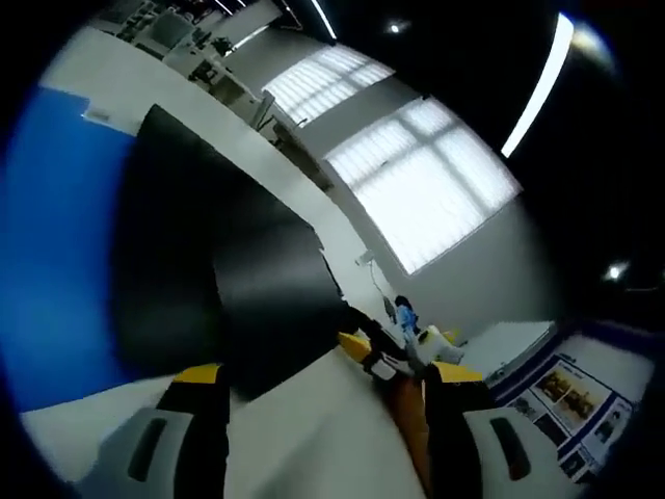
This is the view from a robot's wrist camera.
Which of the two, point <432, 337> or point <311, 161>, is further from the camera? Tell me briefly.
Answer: That would be point <311, 161>.
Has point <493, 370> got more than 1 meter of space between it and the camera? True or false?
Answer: False.
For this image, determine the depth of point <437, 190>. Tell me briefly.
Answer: Somewhere near 2.04 meters.
